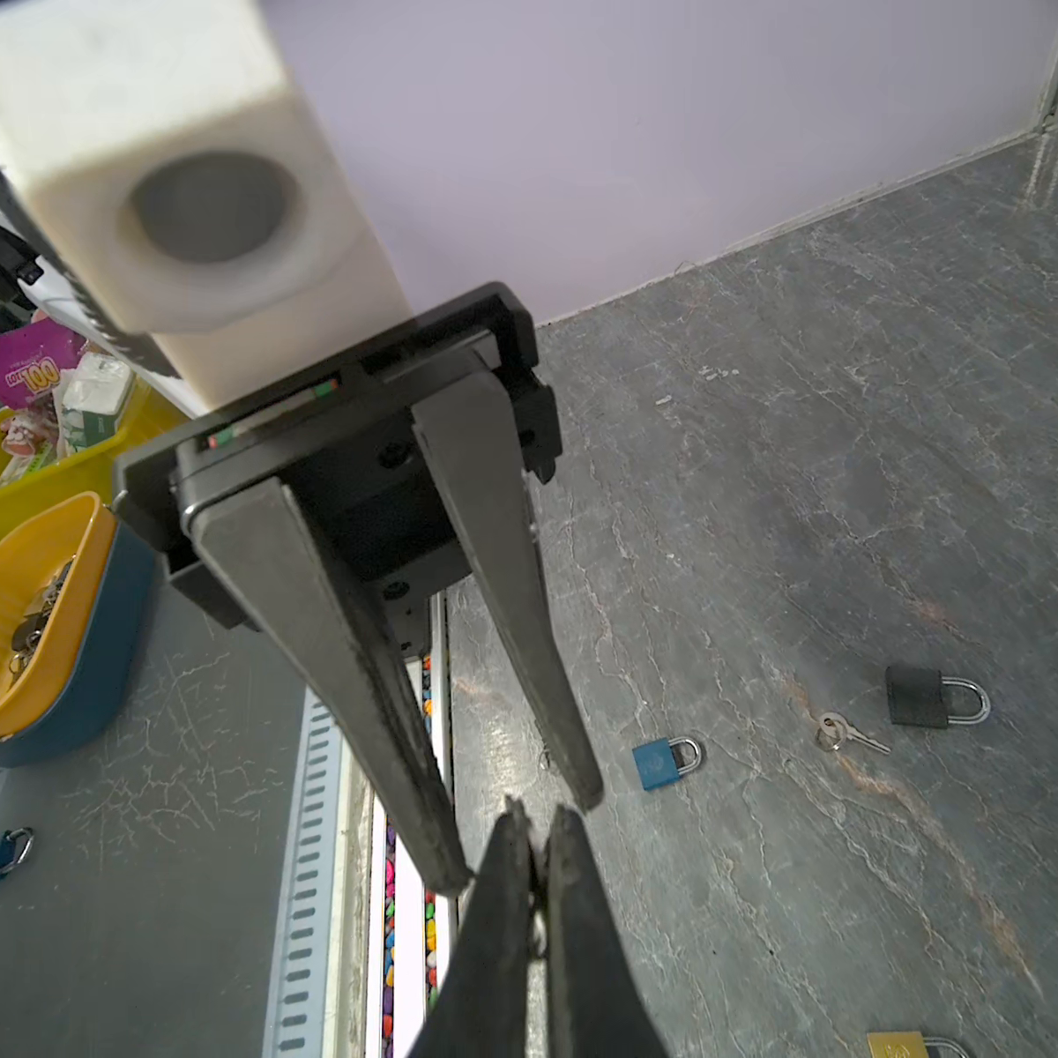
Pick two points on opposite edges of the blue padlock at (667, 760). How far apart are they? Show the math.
True size: about 4.5 cm
Edge pixels: (638, 769), (703, 750)
Size in the image = sqrt((703 - 638)^2 + (769 - 750)^2) = 68 px
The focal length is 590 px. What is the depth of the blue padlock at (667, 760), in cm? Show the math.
Depth = focal length * true size / size in the image = 590 * 4.5 / 68 = 39.0 cm
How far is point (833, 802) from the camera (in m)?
0.350
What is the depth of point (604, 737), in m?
0.413
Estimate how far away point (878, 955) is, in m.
0.308
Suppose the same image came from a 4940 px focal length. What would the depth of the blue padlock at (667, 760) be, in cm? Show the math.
Depth = focal length * true size / size in the image = 4940 * 4.5 / 68 = 326.9 cm
